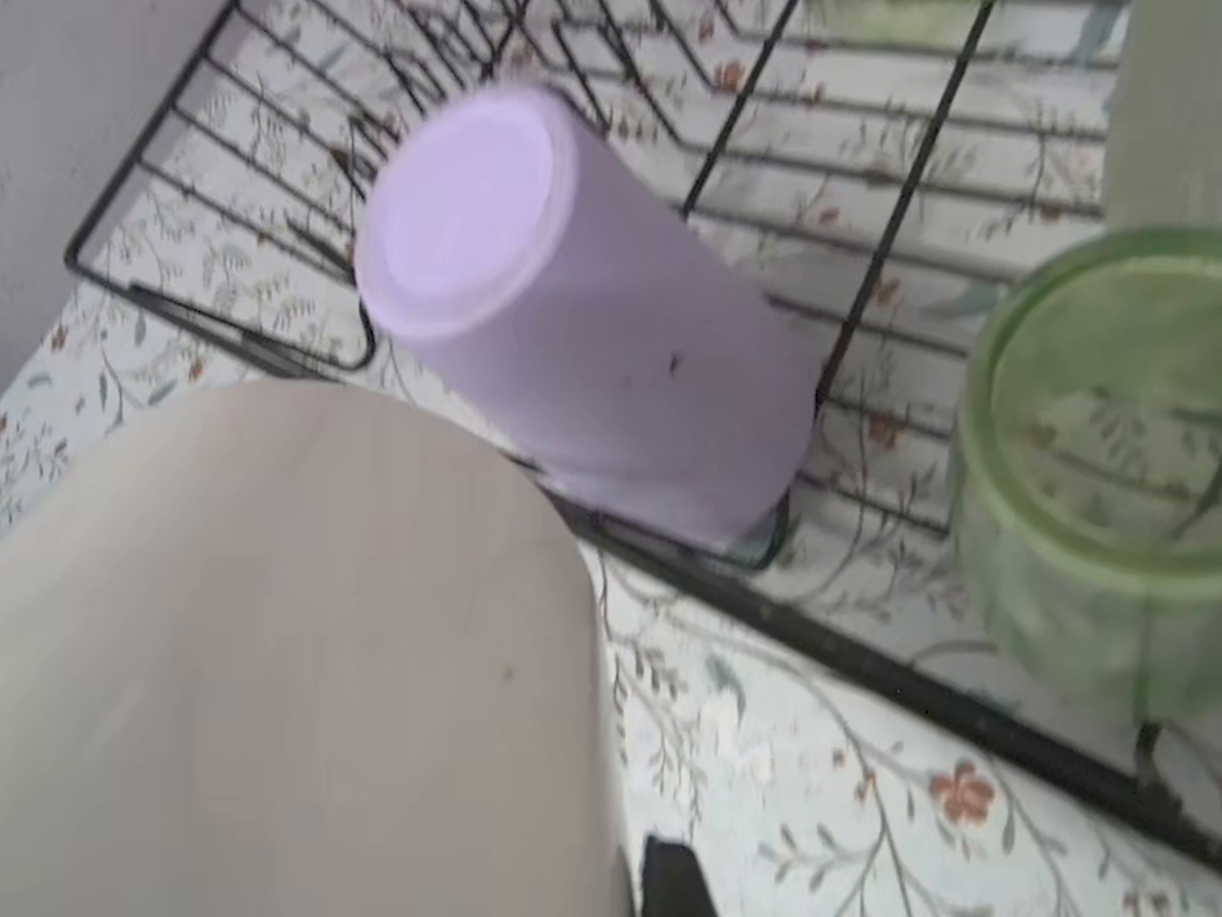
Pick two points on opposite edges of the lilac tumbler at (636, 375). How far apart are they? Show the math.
Physical size ~ 14.4 cm
Edge pixels: (400, 146), (775, 510)
Size in pixels = sqrt((775 - 400)**2 + (510 - 146)**2) = 523 px
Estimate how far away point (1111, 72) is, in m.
0.299
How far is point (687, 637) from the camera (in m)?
0.289
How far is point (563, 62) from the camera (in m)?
0.438
